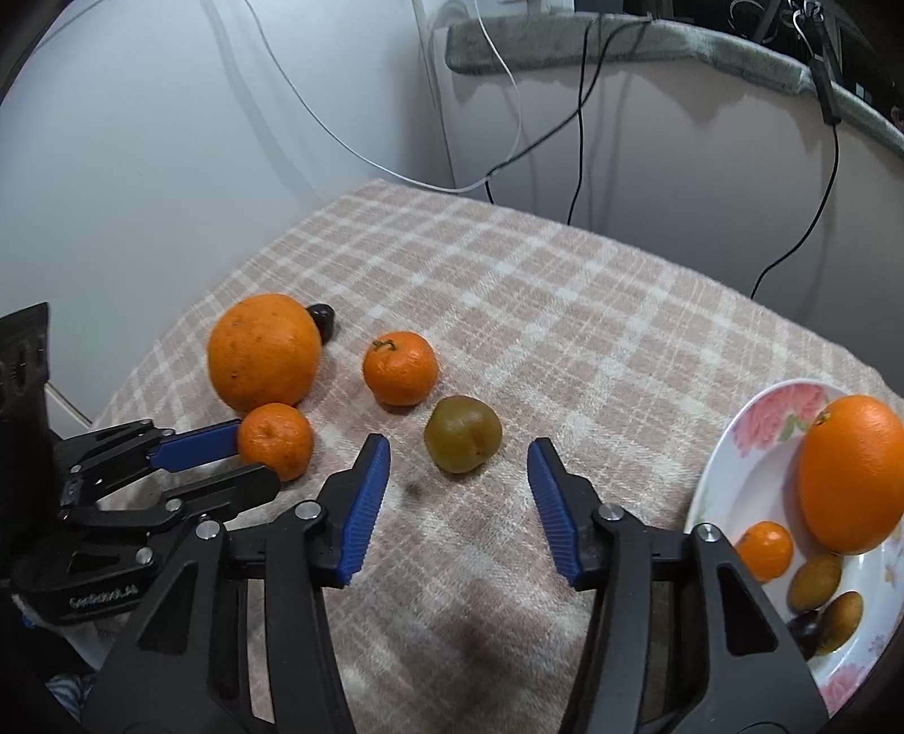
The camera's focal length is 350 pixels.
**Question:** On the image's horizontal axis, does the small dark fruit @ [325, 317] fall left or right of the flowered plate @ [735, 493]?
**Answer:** left

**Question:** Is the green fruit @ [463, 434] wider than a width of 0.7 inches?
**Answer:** yes

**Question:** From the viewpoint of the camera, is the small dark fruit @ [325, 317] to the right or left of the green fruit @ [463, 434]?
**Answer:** left

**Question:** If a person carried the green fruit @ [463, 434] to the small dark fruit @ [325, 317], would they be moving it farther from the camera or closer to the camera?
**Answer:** farther

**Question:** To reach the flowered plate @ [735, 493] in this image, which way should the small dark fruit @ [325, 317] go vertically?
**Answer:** down

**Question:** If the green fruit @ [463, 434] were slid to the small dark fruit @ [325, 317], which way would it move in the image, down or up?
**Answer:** up

